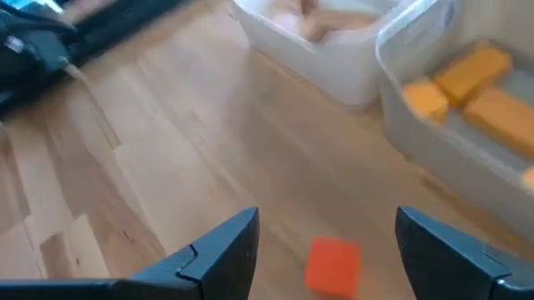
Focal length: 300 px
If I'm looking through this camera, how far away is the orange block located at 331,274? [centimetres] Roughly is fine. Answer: 17 centimetres.
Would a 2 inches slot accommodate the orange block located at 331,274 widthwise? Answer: Yes.
